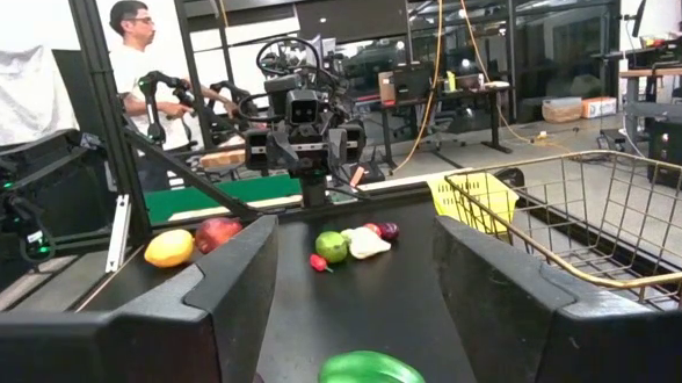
(1) How far is the green lime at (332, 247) from the fingertips along the camera's axes (x forward, y right, z up)? Express x, y, z in mm as the signed offset from the fingertips to it.
Solution: (435, -6, -90)
(2) How far is the green pepper from the fingertips along the camera's axes (x forward, y right, z up)? Express x, y, z in mm as the signed offset from the fingertips to it.
Solution: (143, 9, -112)
